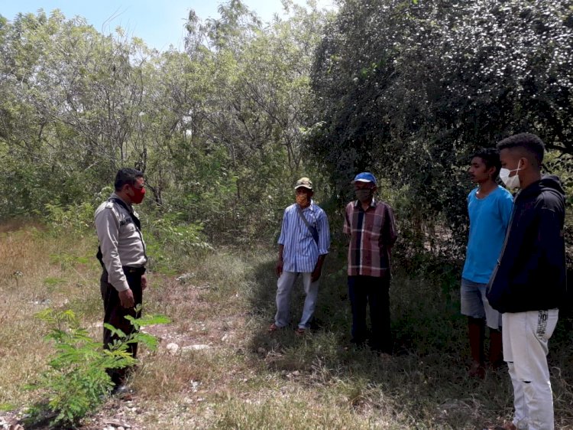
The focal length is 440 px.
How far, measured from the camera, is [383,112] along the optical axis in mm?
5492

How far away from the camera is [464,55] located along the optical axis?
4.08 m

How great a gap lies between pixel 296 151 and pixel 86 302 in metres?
6.32

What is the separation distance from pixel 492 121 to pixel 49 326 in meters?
5.07

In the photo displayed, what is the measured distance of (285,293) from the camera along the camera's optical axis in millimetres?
4746

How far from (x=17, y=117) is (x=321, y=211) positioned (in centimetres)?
1191

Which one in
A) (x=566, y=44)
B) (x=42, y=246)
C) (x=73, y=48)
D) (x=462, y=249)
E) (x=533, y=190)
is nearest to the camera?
(x=533, y=190)

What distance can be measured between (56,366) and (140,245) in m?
1.05

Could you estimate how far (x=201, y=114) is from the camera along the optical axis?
1150cm

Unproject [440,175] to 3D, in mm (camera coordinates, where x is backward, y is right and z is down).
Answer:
(-4363, 1541, -394)

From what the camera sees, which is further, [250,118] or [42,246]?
[250,118]

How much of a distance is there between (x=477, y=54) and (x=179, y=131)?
9.30 meters

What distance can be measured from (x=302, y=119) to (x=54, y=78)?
23.9 ft

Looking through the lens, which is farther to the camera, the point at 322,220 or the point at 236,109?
the point at 236,109

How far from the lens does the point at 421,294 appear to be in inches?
204

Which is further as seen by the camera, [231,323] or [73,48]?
[73,48]

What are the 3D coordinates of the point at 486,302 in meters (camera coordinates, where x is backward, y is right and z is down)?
(-3.26, 1.49, 0.65)

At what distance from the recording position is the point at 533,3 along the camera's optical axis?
162 inches

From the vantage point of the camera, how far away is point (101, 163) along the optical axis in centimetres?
1136

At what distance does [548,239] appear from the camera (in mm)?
2266

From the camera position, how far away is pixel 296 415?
9.59ft

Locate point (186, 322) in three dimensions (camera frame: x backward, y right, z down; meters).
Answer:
(-5.18, -1.19, 1.28)

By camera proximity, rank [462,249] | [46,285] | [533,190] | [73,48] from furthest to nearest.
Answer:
1. [73,48]
2. [46,285]
3. [462,249]
4. [533,190]
